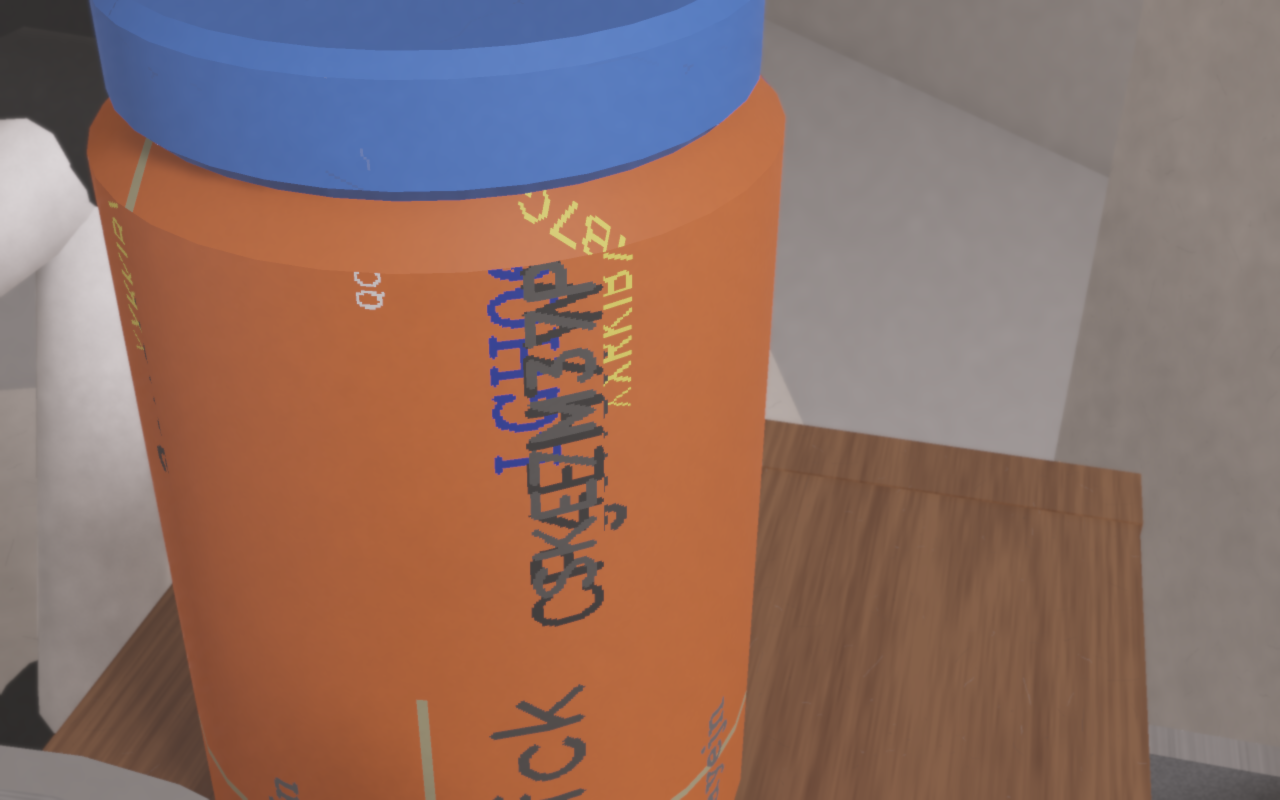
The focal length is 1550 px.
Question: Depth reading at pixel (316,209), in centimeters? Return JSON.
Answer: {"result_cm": 14.8}

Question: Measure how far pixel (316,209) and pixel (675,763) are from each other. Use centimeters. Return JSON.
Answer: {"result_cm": 9.0}

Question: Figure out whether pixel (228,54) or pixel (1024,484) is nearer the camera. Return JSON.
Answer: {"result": "pixel (228,54)"}

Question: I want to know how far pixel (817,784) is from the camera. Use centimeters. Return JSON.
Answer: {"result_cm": 23.6}

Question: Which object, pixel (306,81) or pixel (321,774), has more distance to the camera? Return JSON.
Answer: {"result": "pixel (321,774)"}

